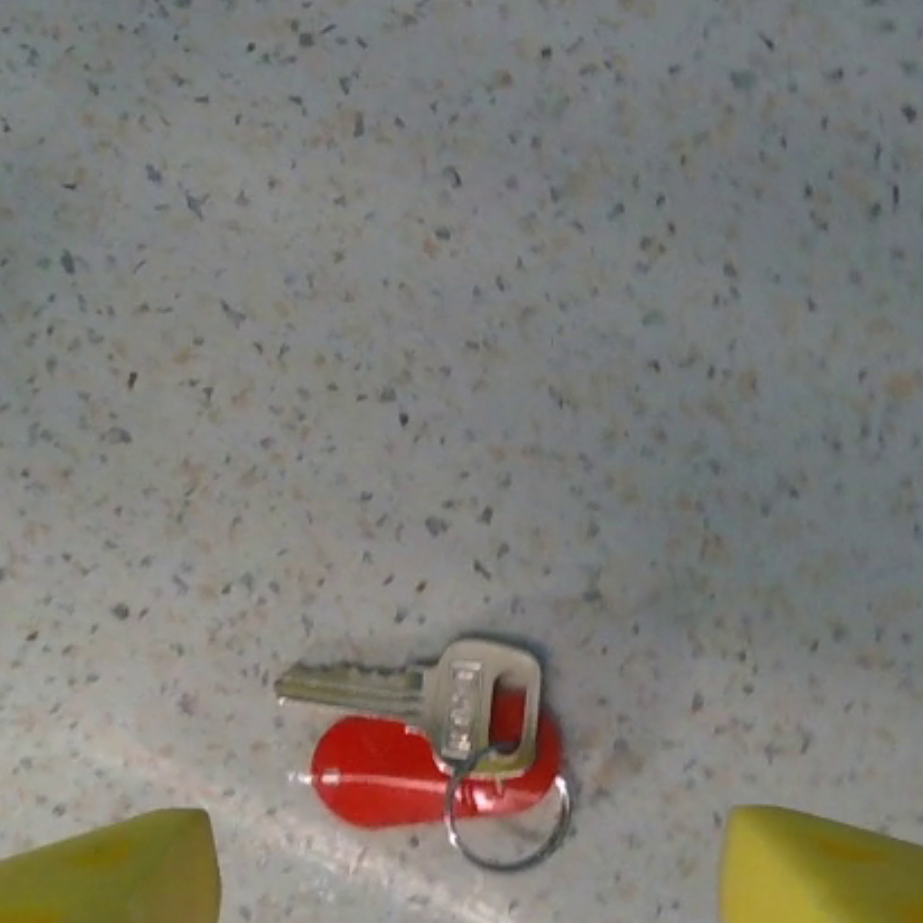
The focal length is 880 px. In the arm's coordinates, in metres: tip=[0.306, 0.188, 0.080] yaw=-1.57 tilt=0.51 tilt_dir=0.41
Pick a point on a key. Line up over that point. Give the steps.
Key: at (406, 688)
Spot straight below the gripper: (547, 718)
Error right in the picture ≈ -0.026 m
Error up in the picture ≈ 0.004 m
Picture right, in the arm's axes = (cos(yaw), sin(yaw)) = (cos(-1.57), sin(-1.57)) = (0.001, -1.000)
Picture up, in the arm's axes = (-sin(yaw), cos(yaw)) = (1.000, 0.001)
Move = error right * picture right + error up * picture up = -0.026 * (0.001, -1.000) + 0.004 * (1.000, 0.001) = (0.004, 0.026) m
Target = tip + move = (0.306, 0.188) + (0.004, 0.026) = (0.310, 0.214) m
Length of the move = sqrt(0.004^2 + 0.026^2) = 0.026 m
Already lined up (within 0.02 m)? 0.026 >= 0.02, so no
